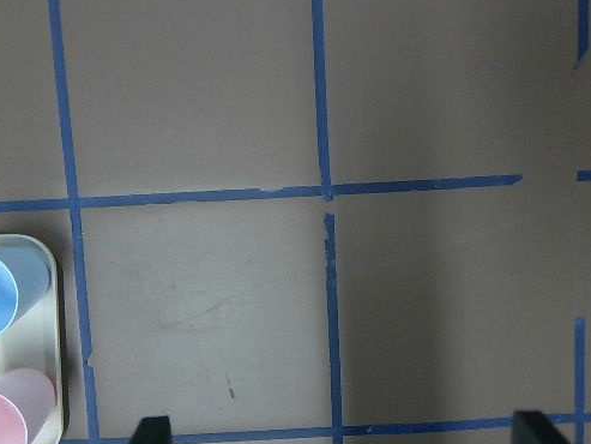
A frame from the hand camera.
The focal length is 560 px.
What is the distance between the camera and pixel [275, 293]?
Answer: Approx. 0.538 metres.
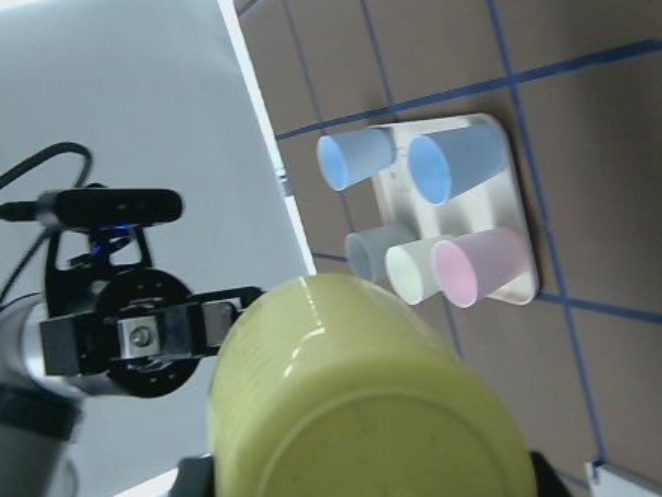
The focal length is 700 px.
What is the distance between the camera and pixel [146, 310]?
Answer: Approx. 0.353 metres.
